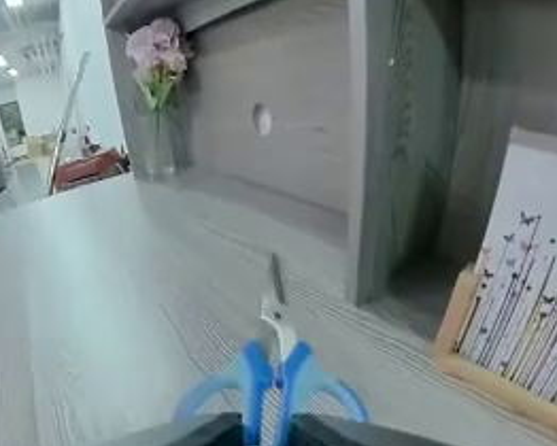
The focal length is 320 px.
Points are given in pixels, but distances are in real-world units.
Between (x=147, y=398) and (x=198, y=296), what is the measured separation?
0.346 ft

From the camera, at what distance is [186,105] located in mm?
643

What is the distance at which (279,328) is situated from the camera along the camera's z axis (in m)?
0.140

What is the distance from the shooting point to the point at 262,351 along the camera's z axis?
128 mm

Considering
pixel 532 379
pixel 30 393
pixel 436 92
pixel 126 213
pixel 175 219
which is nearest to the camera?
pixel 532 379

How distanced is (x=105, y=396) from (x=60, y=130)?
1.352m

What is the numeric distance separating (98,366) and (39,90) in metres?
4.653

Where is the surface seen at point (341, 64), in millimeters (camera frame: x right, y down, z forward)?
(70, -178, 343)

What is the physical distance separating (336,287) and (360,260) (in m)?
0.049

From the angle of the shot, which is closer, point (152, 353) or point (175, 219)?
point (152, 353)

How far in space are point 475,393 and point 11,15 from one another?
16.469 ft

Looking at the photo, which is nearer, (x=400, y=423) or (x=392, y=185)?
(x=400, y=423)

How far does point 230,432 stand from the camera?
0.290ft

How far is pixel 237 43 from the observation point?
475mm

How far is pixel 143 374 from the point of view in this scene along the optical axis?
0.605ft

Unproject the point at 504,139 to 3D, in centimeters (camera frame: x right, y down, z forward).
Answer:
(18.4, -7.2, 23.2)

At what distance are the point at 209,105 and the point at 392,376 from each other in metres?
0.562

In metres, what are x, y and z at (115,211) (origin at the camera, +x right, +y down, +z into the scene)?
(-0.266, -0.023, 0.491)

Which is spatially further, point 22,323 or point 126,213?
point 126,213

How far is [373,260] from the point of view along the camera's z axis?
0.767 feet

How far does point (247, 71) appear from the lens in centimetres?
47.9

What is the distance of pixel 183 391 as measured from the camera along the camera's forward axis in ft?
0.566

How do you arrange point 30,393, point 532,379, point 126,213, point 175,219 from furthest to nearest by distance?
point 126,213 → point 175,219 → point 30,393 → point 532,379
